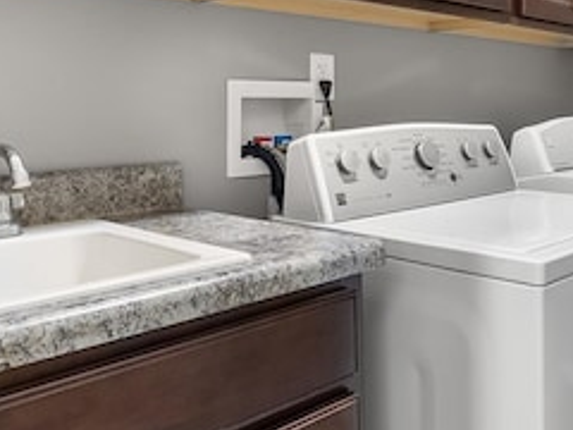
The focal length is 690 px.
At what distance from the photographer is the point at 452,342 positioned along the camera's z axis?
45.6 inches

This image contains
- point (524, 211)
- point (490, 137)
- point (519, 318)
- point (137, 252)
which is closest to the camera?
point (519, 318)

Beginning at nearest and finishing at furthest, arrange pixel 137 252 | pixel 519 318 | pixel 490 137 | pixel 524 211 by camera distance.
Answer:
pixel 519 318 < pixel 137 252 < pixel 524 211 < pixel 490 137

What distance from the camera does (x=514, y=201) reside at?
5.28 feet

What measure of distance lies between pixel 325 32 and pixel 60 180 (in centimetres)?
74

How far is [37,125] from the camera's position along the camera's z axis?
1.39m

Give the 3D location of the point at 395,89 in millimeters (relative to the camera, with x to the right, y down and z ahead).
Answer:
(312, -361, 1960)

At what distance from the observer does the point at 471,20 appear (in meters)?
1.71

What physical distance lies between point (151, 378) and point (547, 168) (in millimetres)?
1372

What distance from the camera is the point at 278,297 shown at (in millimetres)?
1017

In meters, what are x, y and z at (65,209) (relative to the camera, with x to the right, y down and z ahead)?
(-0.38, -0.02, 1.40)

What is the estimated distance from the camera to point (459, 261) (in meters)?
1.13

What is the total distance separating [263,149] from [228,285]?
2.50 ft

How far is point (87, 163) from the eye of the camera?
57.3 inches

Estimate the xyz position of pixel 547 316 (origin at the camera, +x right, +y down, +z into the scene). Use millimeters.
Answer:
(397, 158, 1024)

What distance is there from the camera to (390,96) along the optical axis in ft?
6.41

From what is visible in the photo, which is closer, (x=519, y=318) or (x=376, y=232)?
(x=519, y=318)

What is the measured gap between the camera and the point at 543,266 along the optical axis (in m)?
1.01

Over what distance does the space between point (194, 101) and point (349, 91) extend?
1.52 ft

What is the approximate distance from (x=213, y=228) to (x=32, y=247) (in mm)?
277

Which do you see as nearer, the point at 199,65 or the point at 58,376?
the point at 58,376

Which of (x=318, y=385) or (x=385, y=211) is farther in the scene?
(x=385, y=211)

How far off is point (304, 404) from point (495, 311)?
315 millimetres
